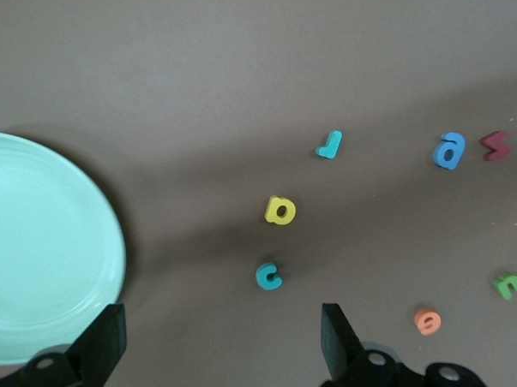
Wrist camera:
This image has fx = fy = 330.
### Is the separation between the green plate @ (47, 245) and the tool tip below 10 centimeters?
no

